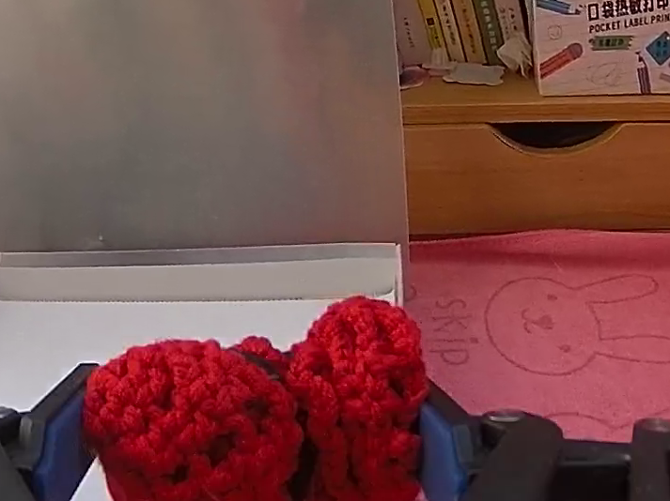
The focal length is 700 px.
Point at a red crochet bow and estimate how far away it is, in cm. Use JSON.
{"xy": [217, 443], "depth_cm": 10.6}
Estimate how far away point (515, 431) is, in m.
0.090
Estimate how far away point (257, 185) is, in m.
0.389
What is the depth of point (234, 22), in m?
0.369
